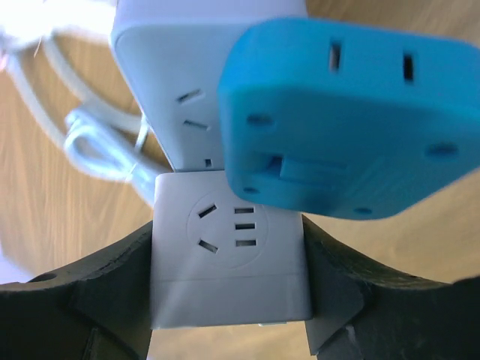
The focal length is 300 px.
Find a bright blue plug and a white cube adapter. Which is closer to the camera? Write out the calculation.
Bright blue plug: pixel (350, 121), depth ≈ 5.9 cm
White cube adapter: pixel (229, 262), depth ≈ 10.8 cm
Comparison: 5.9 < 10.8
Closer to the camera: bright blue plug
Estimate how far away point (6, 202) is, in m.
0.625
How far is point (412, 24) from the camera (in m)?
0.158
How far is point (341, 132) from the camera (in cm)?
6.2
